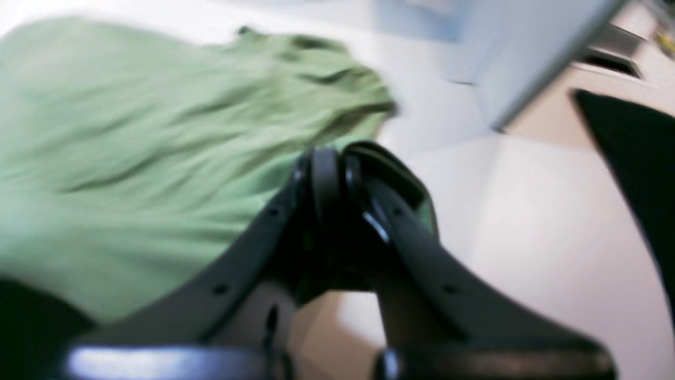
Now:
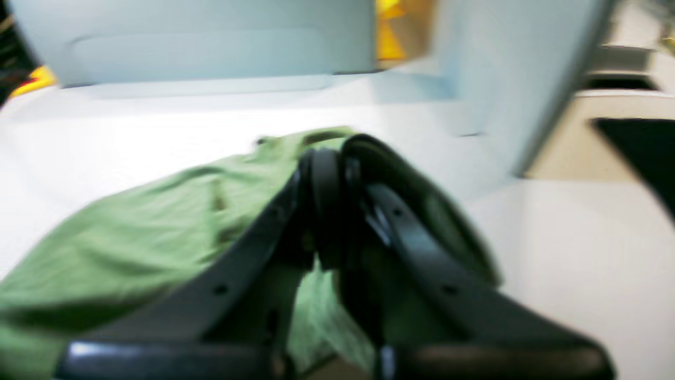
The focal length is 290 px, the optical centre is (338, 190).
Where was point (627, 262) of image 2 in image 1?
[572, 223]
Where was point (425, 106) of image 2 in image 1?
[423, 42]
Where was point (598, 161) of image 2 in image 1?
[571, 130]
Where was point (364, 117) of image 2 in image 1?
[360, 38]
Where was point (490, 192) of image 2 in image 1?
[469, 141]
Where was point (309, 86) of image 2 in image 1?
out of view
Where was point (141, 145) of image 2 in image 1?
[89, 15]
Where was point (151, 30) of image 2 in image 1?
out of view
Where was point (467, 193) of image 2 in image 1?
[448, 138]
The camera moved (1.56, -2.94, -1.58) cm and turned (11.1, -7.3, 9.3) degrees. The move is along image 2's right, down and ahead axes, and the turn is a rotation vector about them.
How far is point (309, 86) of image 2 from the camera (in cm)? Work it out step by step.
Same point in image 1: out of view, so can't triangulate
Estimated depth ≈ 62.7 cm
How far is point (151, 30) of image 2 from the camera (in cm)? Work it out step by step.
Same point in image 1: out of view, so can't triangulate
Estimated depth ≈ 57.7 cm
